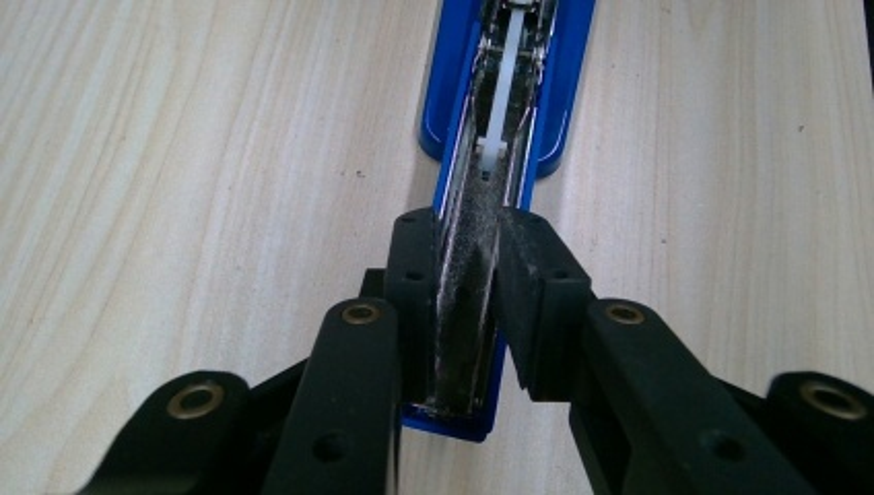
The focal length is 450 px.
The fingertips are 31 millimetres off the table.
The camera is 141 millimetres above the table.
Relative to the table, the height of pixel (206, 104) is 0 millimetres.
